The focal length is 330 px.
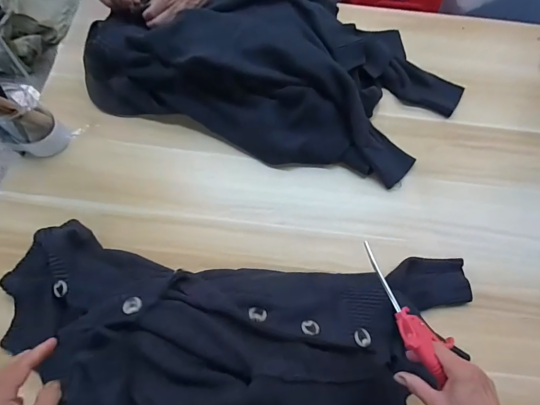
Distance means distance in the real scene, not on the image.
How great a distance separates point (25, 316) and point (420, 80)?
86.4 centimetres

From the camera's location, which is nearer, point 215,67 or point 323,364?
point 323,364

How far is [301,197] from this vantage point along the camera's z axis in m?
0.649

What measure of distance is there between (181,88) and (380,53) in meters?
0.415

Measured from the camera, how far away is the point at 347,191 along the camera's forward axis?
648mm

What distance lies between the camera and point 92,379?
0.470 meters

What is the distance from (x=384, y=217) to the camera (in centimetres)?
63.0

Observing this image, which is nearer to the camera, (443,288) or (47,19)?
(443,288)

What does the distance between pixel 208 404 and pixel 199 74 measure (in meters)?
0.545

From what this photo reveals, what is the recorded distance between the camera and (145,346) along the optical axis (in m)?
0.479

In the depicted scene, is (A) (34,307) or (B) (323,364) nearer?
(B) (323,364)

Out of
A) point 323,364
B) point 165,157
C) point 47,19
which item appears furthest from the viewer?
point 47,19

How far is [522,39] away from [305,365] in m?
0.860

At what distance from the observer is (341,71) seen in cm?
61.9

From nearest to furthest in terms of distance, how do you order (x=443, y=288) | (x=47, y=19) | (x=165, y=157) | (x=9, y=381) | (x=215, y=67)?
(x=9, y=381), (x=443, y=288), (x=215, y=67), (x=165, y=157), (x=47, y=19)

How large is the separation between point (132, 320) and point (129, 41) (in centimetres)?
49.4

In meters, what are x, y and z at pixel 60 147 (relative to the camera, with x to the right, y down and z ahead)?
(-0.400, -0.103, 0.683)

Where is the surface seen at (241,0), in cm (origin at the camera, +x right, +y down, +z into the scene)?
(-5.1, -38.5, 67.3)

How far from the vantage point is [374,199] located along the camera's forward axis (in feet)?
2.107

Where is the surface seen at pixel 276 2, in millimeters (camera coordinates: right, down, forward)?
(16, -379, 665)

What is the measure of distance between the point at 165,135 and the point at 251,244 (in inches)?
11.32

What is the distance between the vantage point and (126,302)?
1.671 feet

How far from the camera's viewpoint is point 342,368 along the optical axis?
46.1cm
